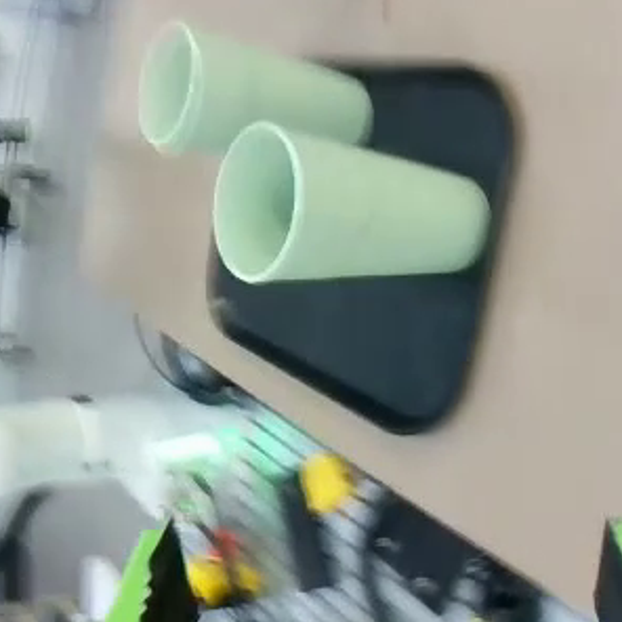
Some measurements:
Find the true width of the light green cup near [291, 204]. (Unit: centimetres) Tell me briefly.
7.3 cm wide.
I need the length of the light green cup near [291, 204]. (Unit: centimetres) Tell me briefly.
Around 17.2 cm, longest side.
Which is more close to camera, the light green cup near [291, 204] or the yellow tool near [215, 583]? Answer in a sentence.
Pretty sure it's the light green cup.
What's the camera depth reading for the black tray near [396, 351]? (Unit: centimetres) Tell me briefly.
About 56.0 cm.
